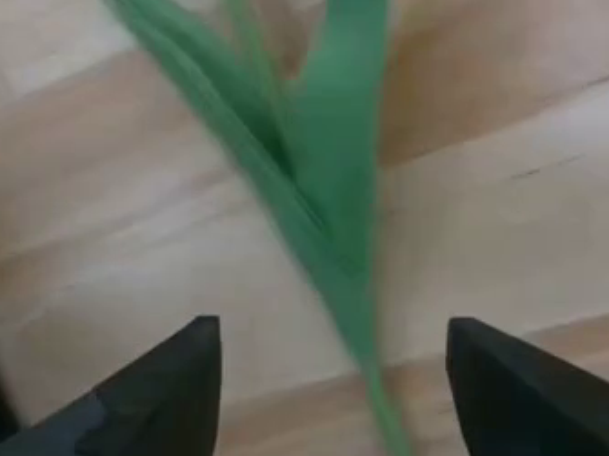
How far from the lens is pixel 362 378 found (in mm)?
135

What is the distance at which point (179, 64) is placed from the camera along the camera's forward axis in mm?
119

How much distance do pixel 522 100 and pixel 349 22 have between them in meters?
0.04

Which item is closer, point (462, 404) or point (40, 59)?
point (462, 404)

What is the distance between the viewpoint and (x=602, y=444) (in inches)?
2.48

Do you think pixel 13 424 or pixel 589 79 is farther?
pixel 13 424

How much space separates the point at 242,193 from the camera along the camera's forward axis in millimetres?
127

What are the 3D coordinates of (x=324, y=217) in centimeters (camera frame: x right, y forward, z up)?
(0.4, 12.4, 0.2)

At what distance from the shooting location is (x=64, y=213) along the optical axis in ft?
0.45

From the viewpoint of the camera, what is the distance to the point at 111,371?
5.85 inches

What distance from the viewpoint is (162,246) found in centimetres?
13.5

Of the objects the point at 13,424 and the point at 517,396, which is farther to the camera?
the point at 13,424

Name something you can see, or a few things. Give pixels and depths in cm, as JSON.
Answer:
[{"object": "green stem", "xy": [324, 160], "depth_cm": 12.0}]

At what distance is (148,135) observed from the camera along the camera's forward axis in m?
0.13

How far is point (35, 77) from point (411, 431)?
0.12 m

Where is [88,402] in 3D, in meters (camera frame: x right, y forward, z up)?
(-0.026, 0.070, -0.021)

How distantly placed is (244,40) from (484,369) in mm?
76

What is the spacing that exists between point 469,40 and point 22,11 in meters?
0.09
